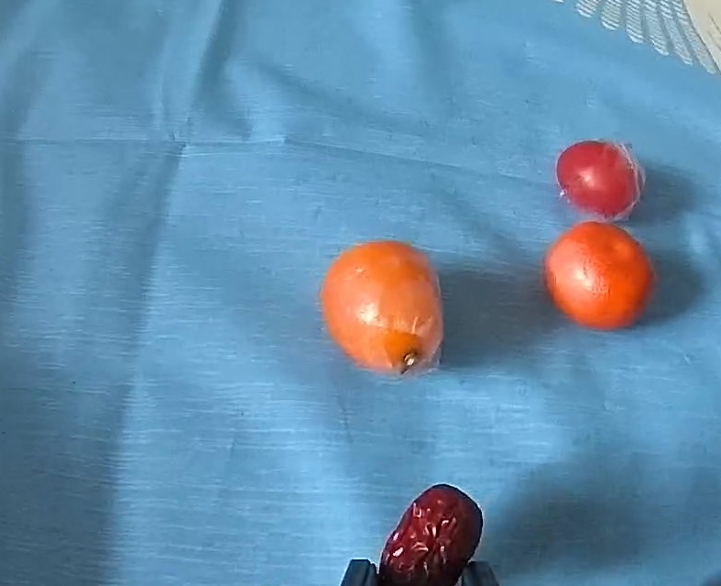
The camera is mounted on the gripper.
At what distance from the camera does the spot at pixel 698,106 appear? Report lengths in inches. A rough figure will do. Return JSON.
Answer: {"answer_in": 12}
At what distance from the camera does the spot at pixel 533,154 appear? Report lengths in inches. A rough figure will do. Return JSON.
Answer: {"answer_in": 10}
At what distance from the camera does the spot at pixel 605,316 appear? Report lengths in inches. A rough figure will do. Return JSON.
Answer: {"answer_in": 8}
